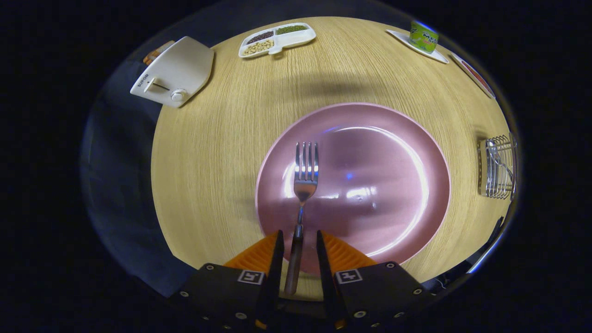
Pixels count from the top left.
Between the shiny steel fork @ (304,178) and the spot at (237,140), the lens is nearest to the shiny steel fork @ (304,178).
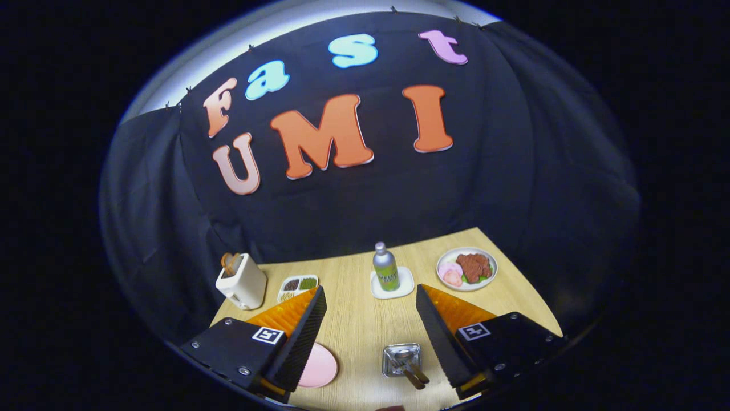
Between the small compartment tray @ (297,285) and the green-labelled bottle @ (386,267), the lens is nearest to the green-labelled bottle.
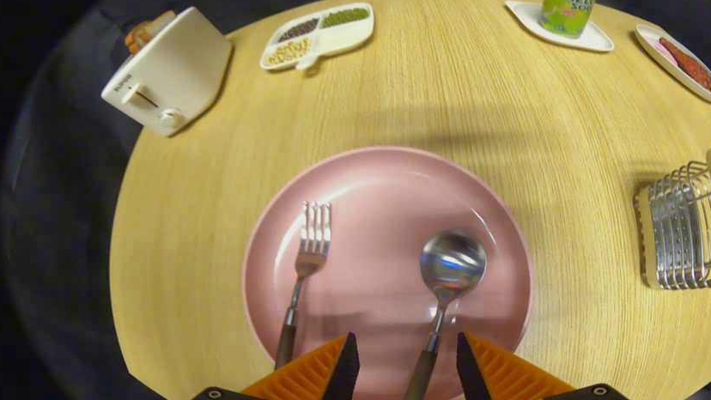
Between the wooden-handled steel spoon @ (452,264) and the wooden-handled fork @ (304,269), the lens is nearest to the wooden-handled steel spoon.
